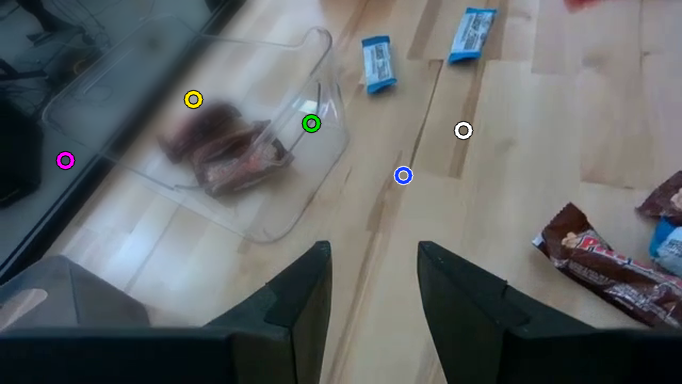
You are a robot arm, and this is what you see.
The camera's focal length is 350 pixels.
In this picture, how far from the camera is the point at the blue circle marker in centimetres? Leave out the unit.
31.0
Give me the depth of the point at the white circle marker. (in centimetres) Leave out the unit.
31.9
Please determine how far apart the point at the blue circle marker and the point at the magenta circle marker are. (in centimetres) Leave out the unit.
242.0
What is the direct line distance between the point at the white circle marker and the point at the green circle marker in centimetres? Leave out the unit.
14.4
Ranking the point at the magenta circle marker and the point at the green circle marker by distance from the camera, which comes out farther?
point at the magenta circle marker
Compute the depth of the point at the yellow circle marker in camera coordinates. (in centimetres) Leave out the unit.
46.1
